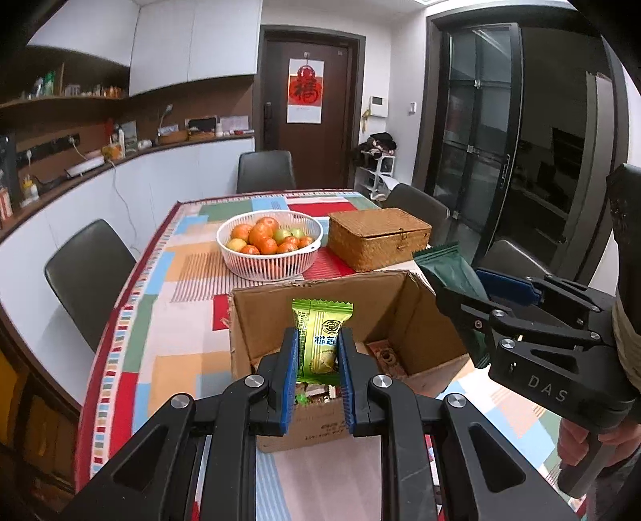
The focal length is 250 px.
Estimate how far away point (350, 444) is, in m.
0.256
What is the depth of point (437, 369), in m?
0.189
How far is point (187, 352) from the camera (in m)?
0.356
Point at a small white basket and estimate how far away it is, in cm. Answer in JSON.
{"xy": [263, 268], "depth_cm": 50.0}
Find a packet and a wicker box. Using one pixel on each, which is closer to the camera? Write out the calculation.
Packet: at (319, 319), depth ≈ 12.4 cm
Wicker box: at (370, 239), depth ≈ 53.4 cm
Depths: 12.4 < 53.4
Answer: packet
